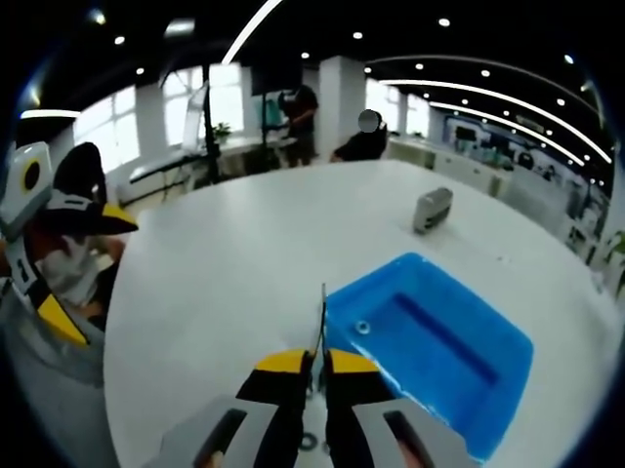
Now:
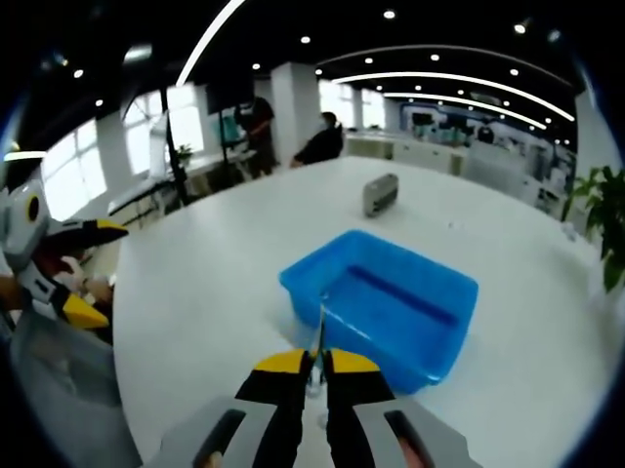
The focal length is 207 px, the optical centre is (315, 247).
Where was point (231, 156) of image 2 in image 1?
[271, 140]
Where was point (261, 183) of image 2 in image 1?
[298, 173]
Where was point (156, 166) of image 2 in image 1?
[189, 139]
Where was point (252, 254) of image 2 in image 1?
[281, 257]
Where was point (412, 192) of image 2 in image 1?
[460, 212]
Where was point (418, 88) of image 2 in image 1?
[465, 102]
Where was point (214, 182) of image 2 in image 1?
[249, 164]
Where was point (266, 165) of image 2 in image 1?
[304, 155]
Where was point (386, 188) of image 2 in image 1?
[440, 204]
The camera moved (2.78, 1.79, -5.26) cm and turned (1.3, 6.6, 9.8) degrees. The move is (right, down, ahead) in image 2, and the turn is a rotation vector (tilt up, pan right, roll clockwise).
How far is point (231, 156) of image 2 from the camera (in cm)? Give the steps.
Same point in image 1: (271, 140)
Lens distortion: too large to triangulate
Depth by eye ≈ 174.9 cm
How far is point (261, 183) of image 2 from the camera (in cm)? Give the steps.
Same point in image 1: (298, 173)
Lens distortion: small
Without the rotation = (298, 173) rotated by (-1.3, -6.6, -9.8) degrees = (262, 183)
Parallax in x = 262 − 261 = 1 px, too small to triangulate
Depth by eye ≈ 69.2 cm
